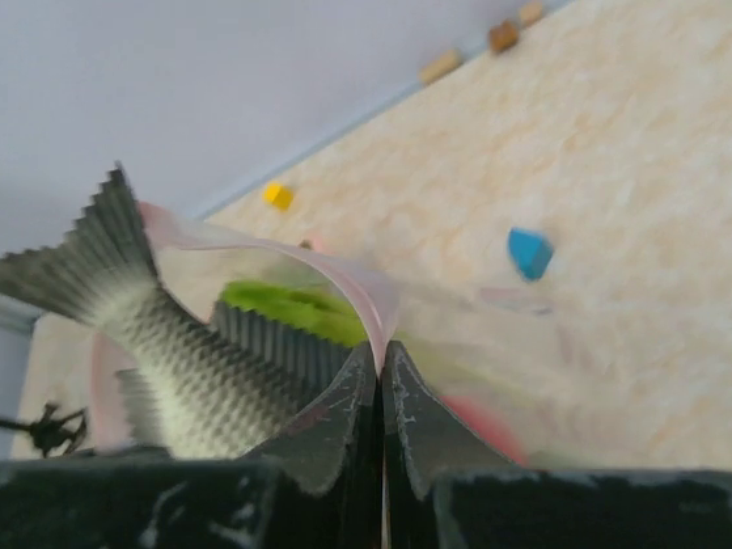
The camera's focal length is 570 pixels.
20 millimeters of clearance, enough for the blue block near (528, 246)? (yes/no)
No
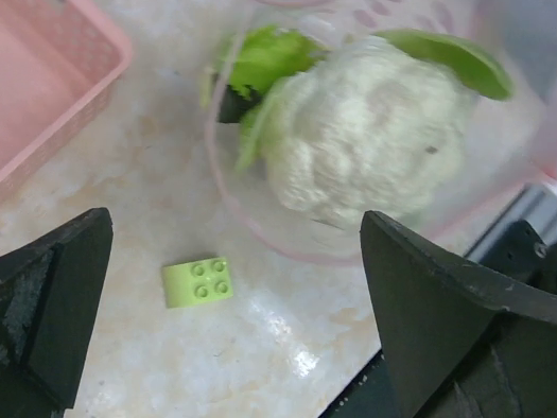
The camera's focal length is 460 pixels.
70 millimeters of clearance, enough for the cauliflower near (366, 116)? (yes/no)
No
